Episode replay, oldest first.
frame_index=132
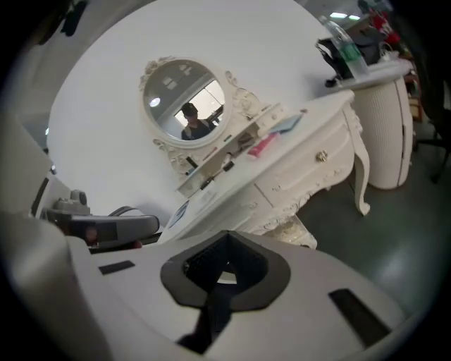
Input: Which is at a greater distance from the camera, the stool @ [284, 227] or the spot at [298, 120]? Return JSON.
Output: {"result": "stool @ [284, 227]"}
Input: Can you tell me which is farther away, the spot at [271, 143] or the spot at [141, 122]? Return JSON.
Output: {"result": "spot at [141, 122]"}
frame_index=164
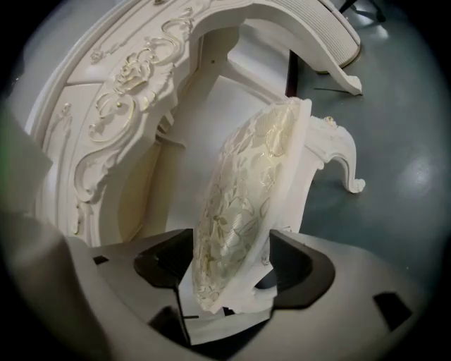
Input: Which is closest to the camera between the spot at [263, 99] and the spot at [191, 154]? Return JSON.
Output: {"result": "spot at [191, 154]"}
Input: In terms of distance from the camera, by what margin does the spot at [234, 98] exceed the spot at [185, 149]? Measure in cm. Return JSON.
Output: {"result_cm": 8.7}
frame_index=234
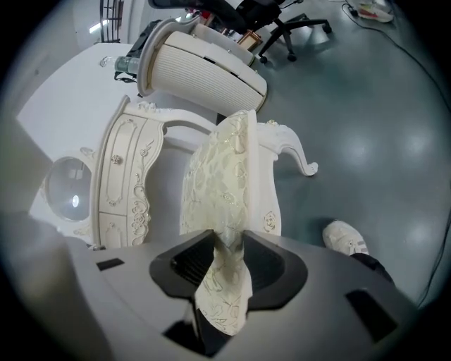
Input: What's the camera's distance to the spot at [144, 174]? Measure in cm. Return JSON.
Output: {"result_cm": 35.3}
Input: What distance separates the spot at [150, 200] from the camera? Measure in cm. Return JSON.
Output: {"result_cm": 62.8}
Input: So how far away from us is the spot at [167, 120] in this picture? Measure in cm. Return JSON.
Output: {"result_cm": 41.6}
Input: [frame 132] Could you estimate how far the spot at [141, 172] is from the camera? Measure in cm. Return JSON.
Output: {"result_cm": 63.3}
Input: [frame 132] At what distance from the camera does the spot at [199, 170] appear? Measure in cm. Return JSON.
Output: {"result_cm": 54.7}
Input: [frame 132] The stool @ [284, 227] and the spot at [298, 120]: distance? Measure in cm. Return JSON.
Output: {"result_cm": 43.5}
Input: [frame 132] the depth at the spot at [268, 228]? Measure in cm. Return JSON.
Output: {"result_cm": 34.2}
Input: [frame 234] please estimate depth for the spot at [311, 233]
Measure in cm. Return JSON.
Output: {"result_cm": 34.7}
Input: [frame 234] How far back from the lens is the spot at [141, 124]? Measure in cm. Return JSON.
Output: {"result_cm": 34.6}
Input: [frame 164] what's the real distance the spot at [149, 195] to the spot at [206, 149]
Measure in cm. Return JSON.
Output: {"result_cm": 27.5}
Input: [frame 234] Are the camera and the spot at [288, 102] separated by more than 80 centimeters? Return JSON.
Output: {"result": false}
